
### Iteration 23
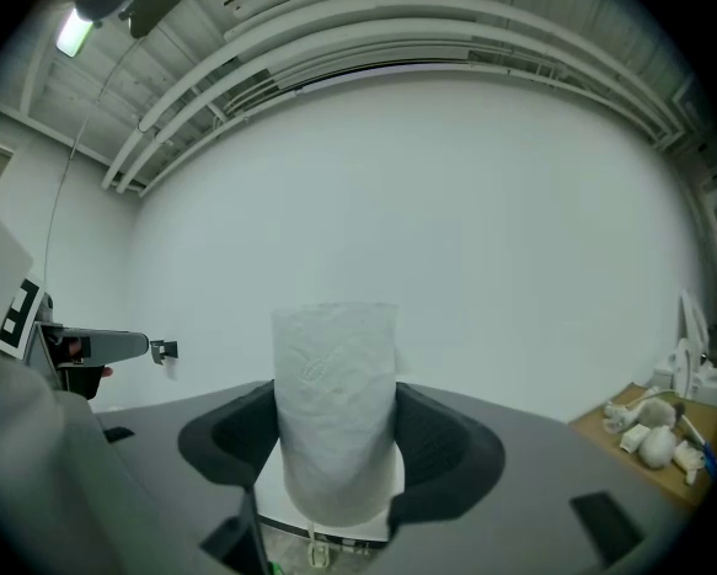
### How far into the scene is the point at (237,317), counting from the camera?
I'd estimate 69.0 cm.

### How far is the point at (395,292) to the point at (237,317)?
Roughly 64.5 cm in a straight line.

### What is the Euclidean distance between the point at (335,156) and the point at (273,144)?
41.7 cm or so.

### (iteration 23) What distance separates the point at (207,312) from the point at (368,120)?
I get 121.7 cm.


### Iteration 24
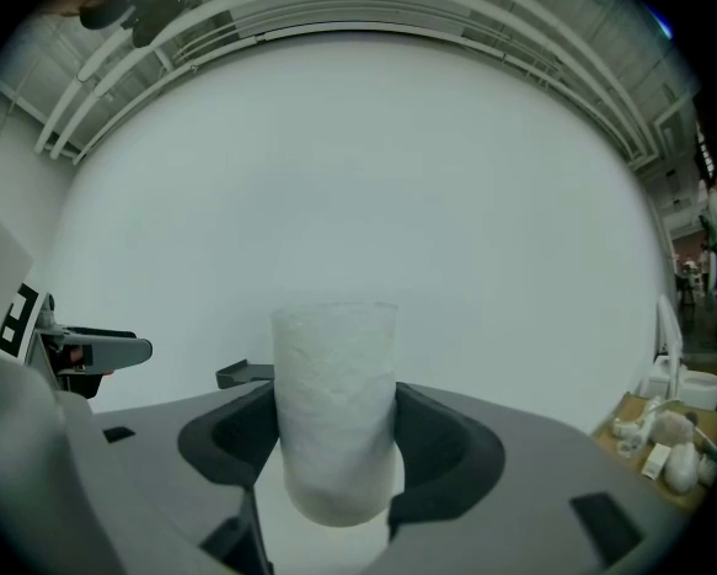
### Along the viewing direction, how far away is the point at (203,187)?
Roughly 32.3 cm from the viewpoint.

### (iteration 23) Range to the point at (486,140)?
It's roughly 62.6 cm from the lens.

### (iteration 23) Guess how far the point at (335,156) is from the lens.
Maybe 72.2 cm.

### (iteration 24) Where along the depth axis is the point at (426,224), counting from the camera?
Depth: 33.3 cm.

